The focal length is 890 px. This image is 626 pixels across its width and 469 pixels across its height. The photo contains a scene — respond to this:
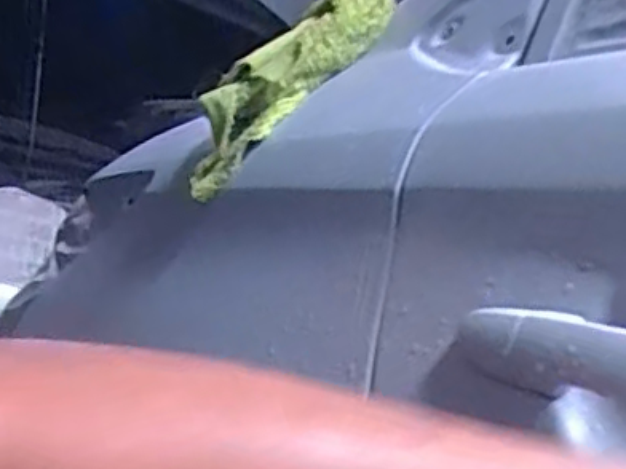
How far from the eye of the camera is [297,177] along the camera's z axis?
2.217ft

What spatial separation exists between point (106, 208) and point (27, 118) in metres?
1.540

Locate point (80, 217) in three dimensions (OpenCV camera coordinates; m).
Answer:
(-0.263, -0.019, 1.008)

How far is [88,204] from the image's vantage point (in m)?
1.042

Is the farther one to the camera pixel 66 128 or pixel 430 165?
pixel 66 128

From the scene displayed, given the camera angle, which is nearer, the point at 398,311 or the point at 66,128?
the point at 398,311

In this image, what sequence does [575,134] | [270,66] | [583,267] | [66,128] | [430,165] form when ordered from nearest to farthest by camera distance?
1. [583,267]
2. [575,134]
3. [430,165]
4. [270,66]
5. [66,128]

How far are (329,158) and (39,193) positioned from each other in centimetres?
158.5

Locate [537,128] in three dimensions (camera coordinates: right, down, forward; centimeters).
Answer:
(12.6, -6.0, 50.5)

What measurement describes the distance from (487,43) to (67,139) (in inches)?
88.09

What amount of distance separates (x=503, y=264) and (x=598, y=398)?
10.0cm

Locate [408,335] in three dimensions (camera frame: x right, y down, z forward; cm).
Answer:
(5.4, 5.7, 50.8)

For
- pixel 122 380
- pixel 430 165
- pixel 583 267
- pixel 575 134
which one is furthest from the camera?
pixel 430 165

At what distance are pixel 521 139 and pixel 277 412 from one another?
0.283 m

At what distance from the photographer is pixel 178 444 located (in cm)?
27.3

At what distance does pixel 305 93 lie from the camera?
0.763 meters

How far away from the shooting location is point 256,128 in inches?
29.06

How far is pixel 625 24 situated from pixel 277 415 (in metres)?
0.368

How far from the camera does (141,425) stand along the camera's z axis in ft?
0.901

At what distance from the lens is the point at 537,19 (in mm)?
605

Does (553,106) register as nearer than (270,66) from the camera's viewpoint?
Yes

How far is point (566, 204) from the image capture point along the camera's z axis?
454 mm

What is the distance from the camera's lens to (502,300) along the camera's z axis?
1.525ft
